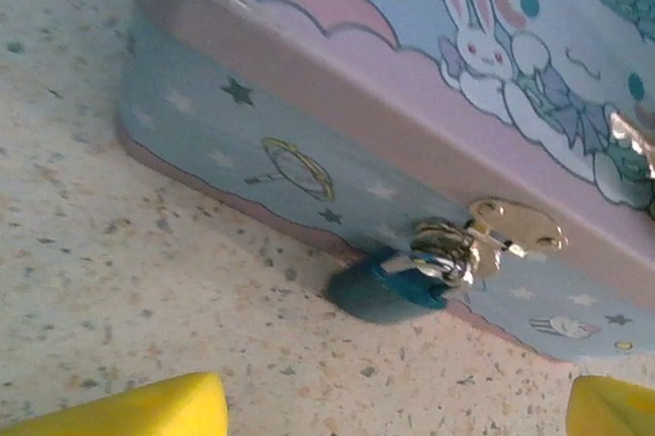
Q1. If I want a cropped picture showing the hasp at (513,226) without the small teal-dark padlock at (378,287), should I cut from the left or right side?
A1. left

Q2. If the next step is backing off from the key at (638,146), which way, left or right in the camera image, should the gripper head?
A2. left

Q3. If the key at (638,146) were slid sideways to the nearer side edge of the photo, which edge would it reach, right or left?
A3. right

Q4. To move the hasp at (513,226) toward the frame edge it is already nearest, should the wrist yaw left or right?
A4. left

